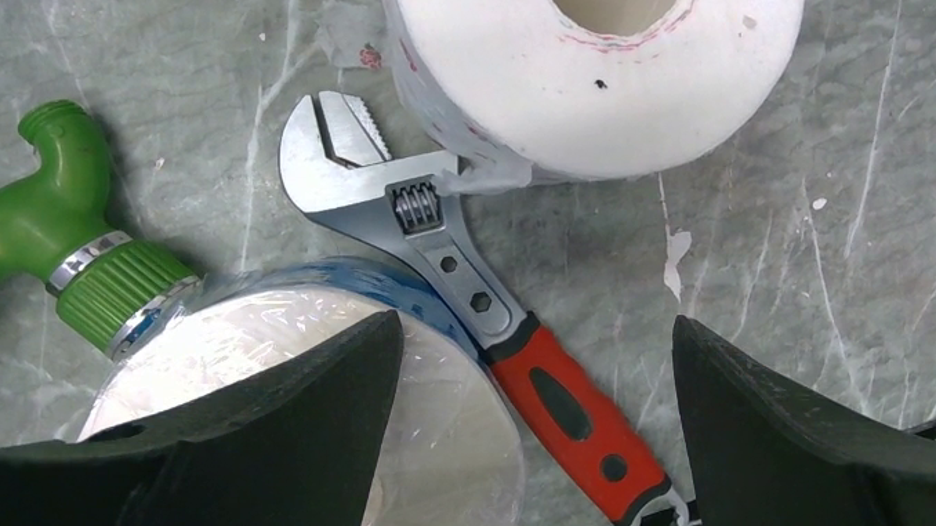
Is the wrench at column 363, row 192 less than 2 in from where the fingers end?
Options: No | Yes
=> No
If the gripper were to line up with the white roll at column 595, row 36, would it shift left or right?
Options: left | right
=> right
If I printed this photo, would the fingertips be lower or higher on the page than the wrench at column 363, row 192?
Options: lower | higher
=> lower
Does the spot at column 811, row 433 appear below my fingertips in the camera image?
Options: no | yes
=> yes
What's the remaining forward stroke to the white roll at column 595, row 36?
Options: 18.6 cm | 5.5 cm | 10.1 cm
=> 5.5 cm
